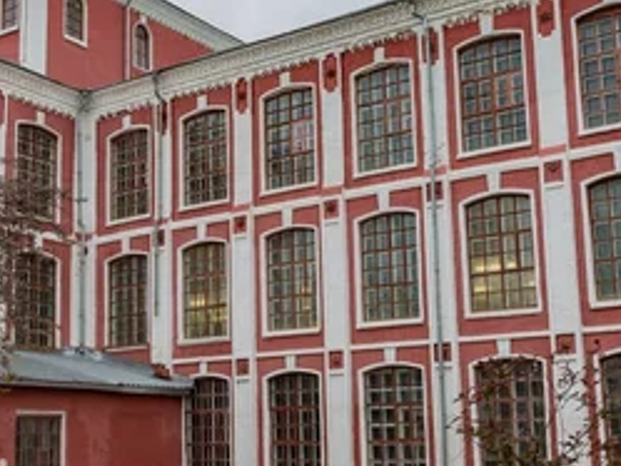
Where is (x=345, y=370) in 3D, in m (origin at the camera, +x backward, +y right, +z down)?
(-22.75, 0.82, 3.30)

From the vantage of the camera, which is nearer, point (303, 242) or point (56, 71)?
point (303, 242)

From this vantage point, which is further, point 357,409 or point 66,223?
point 66,223

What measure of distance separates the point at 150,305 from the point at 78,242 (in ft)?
11.3

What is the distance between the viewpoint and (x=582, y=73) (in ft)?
70.3

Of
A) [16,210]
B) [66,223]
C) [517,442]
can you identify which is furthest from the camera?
[66,223]

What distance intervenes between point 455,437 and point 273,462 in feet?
15.8

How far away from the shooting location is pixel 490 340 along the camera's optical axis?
21.2m

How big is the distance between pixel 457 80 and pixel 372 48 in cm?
247

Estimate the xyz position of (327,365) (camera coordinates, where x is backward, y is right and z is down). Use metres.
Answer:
(-23.00, 0.41, 3.22)

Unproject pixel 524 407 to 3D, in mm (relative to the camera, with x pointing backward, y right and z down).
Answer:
(-20449, 4570, 3747)

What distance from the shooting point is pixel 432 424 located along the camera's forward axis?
843 inches

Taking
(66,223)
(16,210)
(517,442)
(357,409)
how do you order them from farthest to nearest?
(66,223), (357,409), (16,210), (517,442)

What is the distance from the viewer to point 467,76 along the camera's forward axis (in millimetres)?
22915

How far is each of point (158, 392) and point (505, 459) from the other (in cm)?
2091

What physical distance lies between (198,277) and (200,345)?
1.90 meters

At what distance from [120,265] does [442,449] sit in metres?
11.3

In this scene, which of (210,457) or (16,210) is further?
(210,457)

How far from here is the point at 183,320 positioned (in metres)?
25.7

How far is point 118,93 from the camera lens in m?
28.2

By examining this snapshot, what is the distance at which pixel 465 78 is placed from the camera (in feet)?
75.2

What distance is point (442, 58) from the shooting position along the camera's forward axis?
23111 millimetres

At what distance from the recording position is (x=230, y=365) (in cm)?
2450
